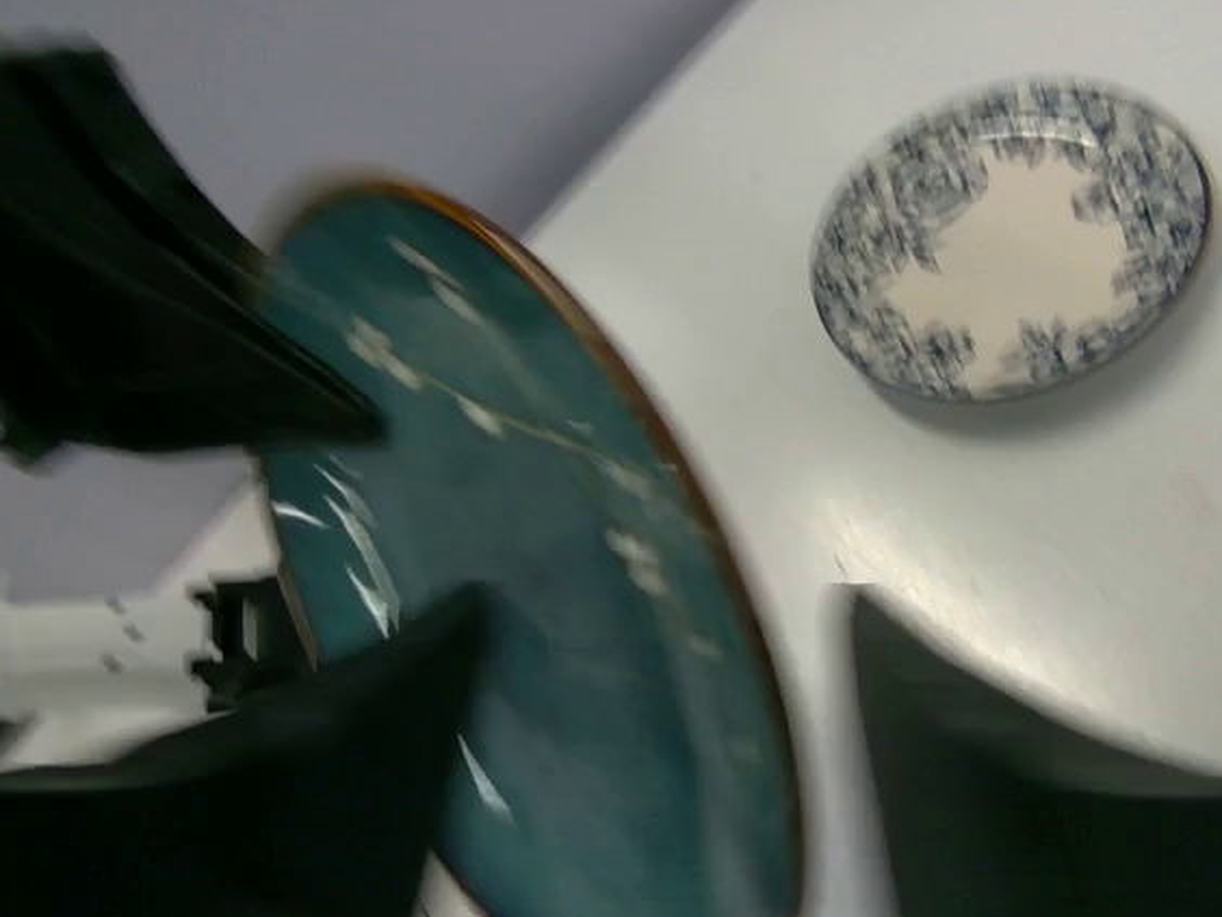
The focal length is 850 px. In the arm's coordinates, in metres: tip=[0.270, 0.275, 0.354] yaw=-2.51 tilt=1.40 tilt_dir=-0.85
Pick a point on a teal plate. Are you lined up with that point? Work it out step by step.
Teal plate: at (620, 814)
Spot straight below the gripper: (677, 612)
Error right in the picture ≈ -0.044 m
Error up in the picture ≈ -0.026 m
Picture right, in the arm's axes = (cos(yaw), sin(yaw)) = (cos(-2.51), sin(-2.51)) = (-0.807, -0.590)
Picture up, in the arm's axes = (-sin(yaw), cos(yaw)) = (0.590, -0.807)
Move = error right × picture right + error up × picture up = -0.044 × (-0.807, -0.590) + (-0.026) × (0.590, -0.807) = (0.020, 0.047) m
New position = tip + move = (0.270, 0.275) + (0.020, 0.047) = (0.290, 0.322) m
Distance to move = √(0.020² + 0.047²) = 0.051 m
Lined up (within 0.02 m)? 0.051 ≥ 0.02, so no
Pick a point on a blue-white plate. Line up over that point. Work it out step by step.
Blue-white plate: at (1019, 233)
Spot straight below the gripper: (677, 612)
Error right in the picture ≈ 0.068 m
Error up in the picture ≈ 0.320 m
Picture right, in the arm's axes = (cos(yaw), sin(yaw)) = (cos(-2.51), sin(-2.51)) = (-0.807, -0.590)
Picture up, in the arm's axes = (-sin(yaw), cos(yaw)) = (0.590, -0.807)
Move = error right × picture right + error up × picture up = 0.068 × (-0.807, -0.590) + 0.320 × (0.590, -0.807) = (0.134, -0.298) m
New position = tip + move = (0.270, 0.275) + (0.134, -0.298) = (0.404, -0.023) m
Distance to move = √(0.134² + (-0.298)²) = 0.327 m
Lined up before the move (within 0.02 m)? 0.327 ≥ 0.02, so no
